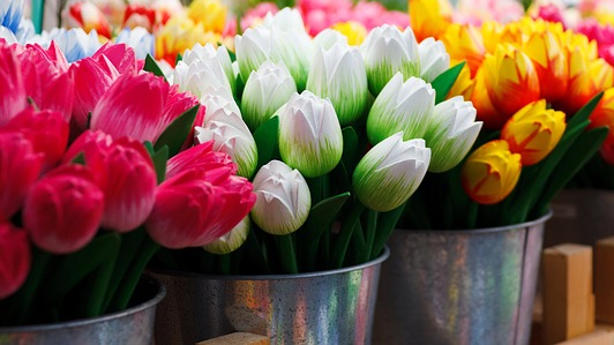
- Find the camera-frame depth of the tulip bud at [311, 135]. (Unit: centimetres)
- Approximately 108.8 centimeters.
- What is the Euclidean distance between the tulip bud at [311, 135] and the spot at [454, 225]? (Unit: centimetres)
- Approximately 25.3 centimeters.
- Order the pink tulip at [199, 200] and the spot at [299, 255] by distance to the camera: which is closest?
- The pink tulip at [199, 200].
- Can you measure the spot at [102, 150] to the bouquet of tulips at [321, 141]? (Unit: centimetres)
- Approximately 20.2 centimeters.
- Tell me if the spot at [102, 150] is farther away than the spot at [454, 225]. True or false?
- False.
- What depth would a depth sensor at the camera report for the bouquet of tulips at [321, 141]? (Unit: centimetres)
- Approximately 109.2 centimeters.
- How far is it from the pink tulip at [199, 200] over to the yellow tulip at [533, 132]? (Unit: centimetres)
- Approximately 37.1 centimeters.
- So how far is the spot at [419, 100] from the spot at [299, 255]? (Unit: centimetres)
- Approximately 14.3 centimeters.
